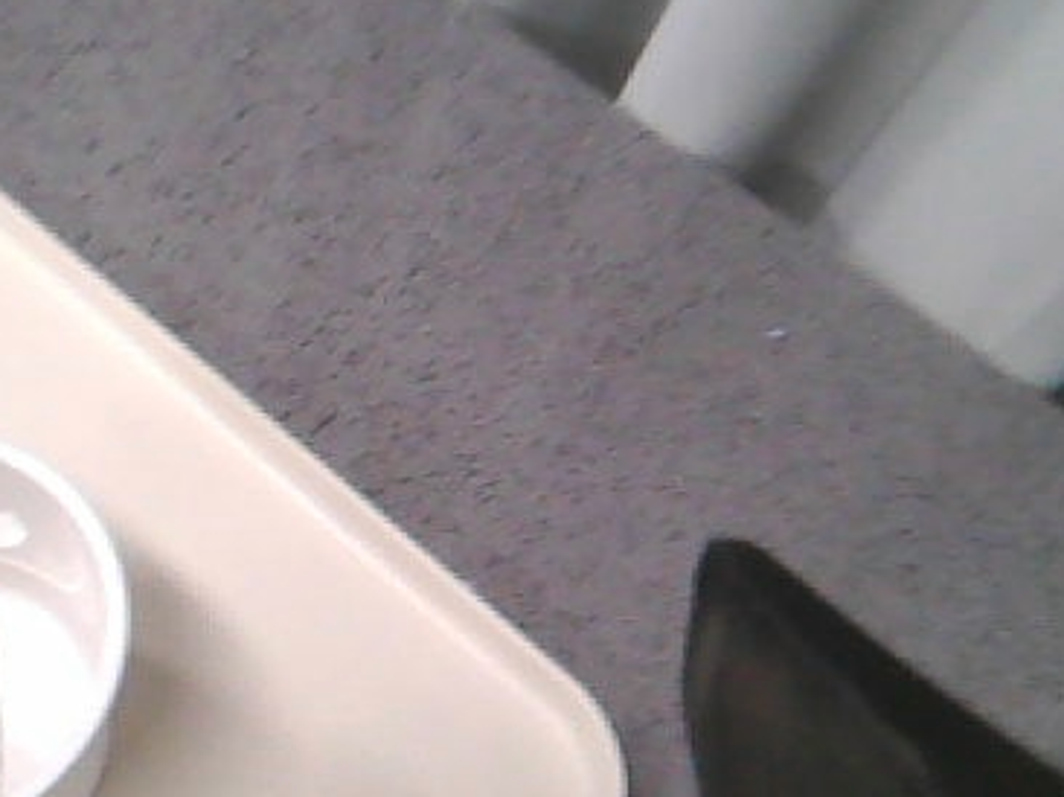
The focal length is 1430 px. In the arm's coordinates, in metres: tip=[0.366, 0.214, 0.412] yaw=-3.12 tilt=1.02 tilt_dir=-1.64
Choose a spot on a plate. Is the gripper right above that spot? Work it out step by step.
Plate: pixel (283, 717)
Spot straight below the gripper: below the image
Error right in the image ≈ 0.017 m
Error up in the image ≈ 0.099 m
Image right, in the arm's axes = (cos(yaw), sin(yaw)) = (cos(-3.12), sin(-3.12)) = (-1.000, -0.022)
Image up, in the arm's axes = (-sin(yaw), cos(yaw)) = (0.022, -1.000)
Move = error right × image right + error up × image up = 0.017 × (-1.000, -0.022) + 0.099 × (0.022, -1.000) = (-0.015, -0.099) m
Goal = tip + move = (0.366, 0.214) + (-0.015, -0.099) = (0.351, 0.115) m
Distance to move = √((-0.015)² + (-0.099)²) = 0.100 m
Lined up (within 0.02 m)? 0.100 ≥ 0.02, so no
